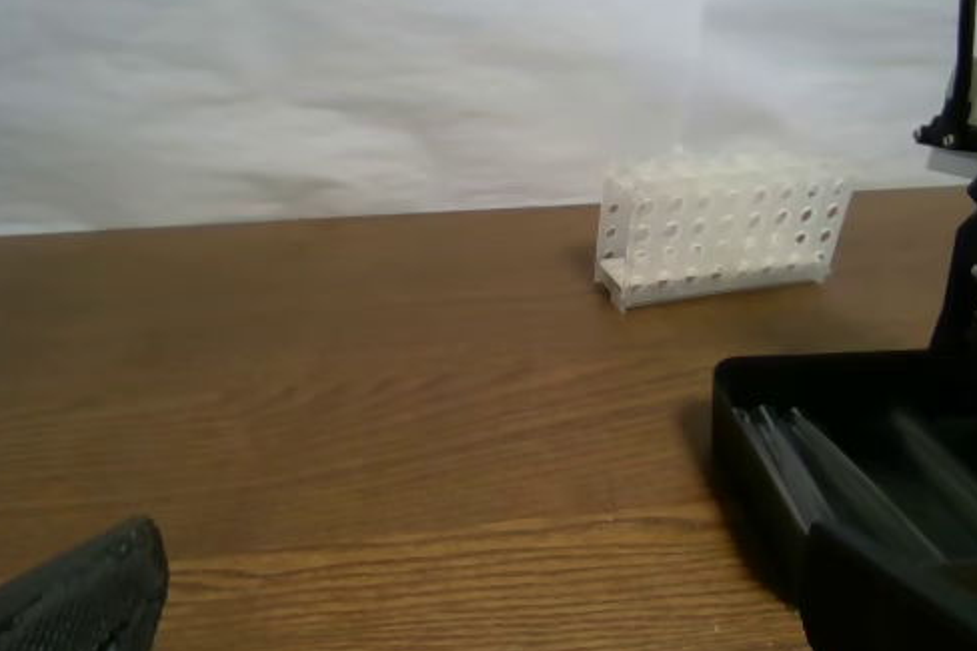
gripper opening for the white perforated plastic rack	10 cm.
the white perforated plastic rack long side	18 cm.
